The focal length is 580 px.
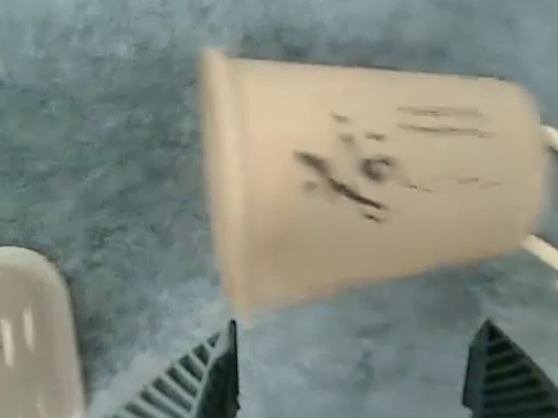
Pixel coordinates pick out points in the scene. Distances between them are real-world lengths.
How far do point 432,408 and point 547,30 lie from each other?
5.40 inches

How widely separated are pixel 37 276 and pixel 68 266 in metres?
0.011

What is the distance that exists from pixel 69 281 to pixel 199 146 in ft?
0.207

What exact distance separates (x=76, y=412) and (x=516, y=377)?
0.496ft

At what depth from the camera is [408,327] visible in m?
0.204

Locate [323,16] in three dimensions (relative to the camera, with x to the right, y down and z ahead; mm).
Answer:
(15, -63, 192)

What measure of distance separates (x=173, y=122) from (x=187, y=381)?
4.25 inches

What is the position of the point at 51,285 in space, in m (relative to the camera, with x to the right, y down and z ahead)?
(-0.075, 0.025, 0.191)

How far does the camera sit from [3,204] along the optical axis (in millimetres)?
192

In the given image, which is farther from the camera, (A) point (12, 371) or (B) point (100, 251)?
(B) point (100, 251)

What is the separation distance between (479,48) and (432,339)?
10.1cm

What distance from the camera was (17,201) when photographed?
0.630 feet

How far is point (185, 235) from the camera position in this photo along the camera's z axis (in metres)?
0.196

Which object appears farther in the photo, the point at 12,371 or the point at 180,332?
the point at 180,332

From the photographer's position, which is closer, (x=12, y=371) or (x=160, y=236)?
(x=12, y=371)

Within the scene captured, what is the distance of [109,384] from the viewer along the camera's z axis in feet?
0.659

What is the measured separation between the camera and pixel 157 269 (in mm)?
197

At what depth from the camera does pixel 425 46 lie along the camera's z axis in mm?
194

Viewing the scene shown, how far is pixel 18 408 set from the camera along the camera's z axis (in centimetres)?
16.2

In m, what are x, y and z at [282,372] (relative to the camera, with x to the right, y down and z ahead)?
(0.001, 0.058, 0.204)

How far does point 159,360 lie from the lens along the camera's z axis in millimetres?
201
